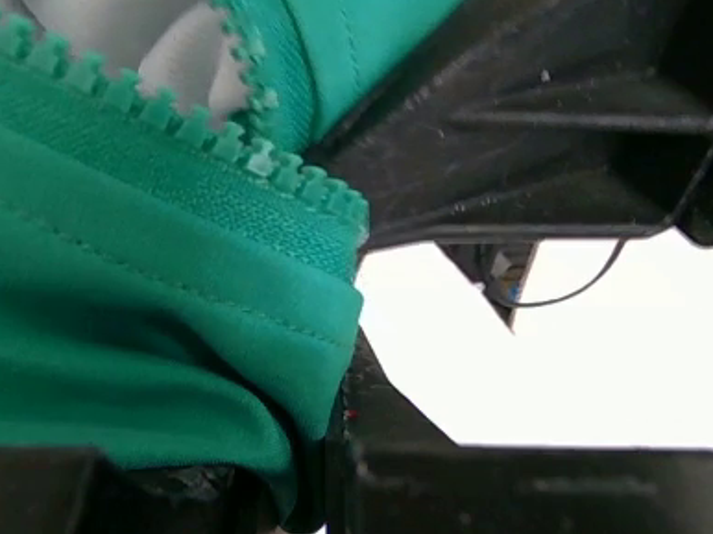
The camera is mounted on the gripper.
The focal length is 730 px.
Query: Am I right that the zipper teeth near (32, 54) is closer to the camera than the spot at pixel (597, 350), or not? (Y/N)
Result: Y
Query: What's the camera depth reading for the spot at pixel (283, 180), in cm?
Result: 8.1 centimetres
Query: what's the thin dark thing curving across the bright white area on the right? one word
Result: cable
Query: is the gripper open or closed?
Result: it looks closed on the green fabric.
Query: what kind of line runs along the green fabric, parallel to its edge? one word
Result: stitching
